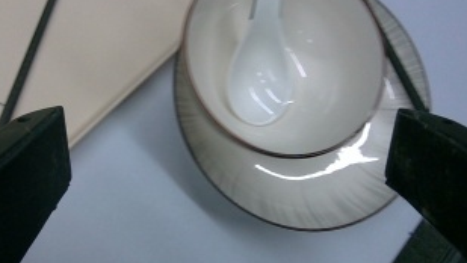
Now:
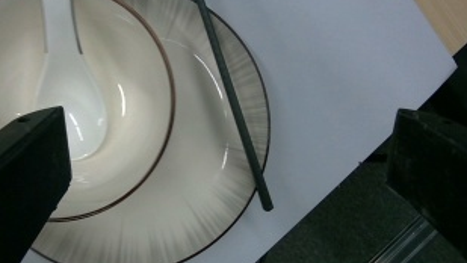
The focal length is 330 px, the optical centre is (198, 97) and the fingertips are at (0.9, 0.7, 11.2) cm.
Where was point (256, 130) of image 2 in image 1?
[417, 85]
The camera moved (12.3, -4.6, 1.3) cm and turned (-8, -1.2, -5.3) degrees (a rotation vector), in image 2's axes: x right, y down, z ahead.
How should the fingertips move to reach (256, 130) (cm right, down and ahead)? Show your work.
Match in image 1: (417, 85)
Lens distortion: small
With the camera's turn undone = (417, 85) rotated by (8, 1.2, 5.3) degrees = (432, 59)
Parallax in x = 432 - 256 = 176 px
Pixels from centre = 432 - 198 = 234 px
Depth = (focal length * move right - pixels from centre * move ahead) / parallax = (330 * 12.3 - 234 * 1.3) / 176 = (4059 - 304.2) / 176 = 3754.8 / 176 = 21.3 cm
Right of the camera = (x - centre x) * depth / focal length = (256 - 198) * 21.3 / 330 = 3.7 cm
Down from the camera = (y - centre y) * depth / focal length = (130 - 97) * 21.3 / 330 = 2.1 cm
From the fingertips = (right, down, depth) - fingertips = (3.7, 2.1, 21.3) - (0.9, 0.7, 11.2) = (2.8, 1.4, 10.1) cm
Between the fingers? no
